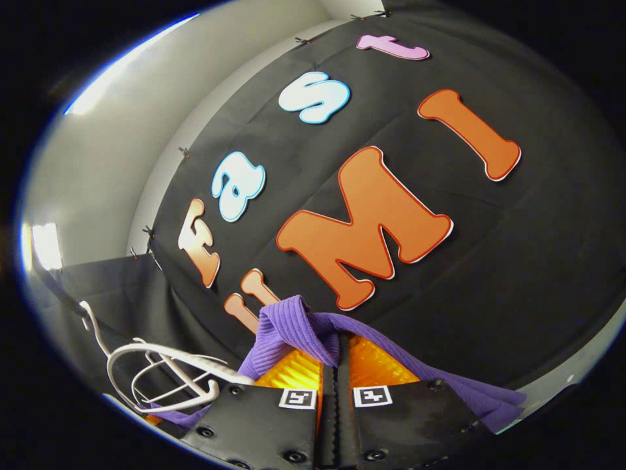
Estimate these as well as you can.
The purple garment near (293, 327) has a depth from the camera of 11 centimetres.
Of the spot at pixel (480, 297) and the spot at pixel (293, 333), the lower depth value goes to the spot at pixel (293, 333).
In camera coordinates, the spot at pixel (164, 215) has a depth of 85 centimetres.
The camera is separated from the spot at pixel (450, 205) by 42 centimetres.
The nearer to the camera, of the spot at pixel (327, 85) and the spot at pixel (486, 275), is the spot at pixel (486, 275).
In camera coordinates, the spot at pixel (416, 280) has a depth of 46 centimetres.
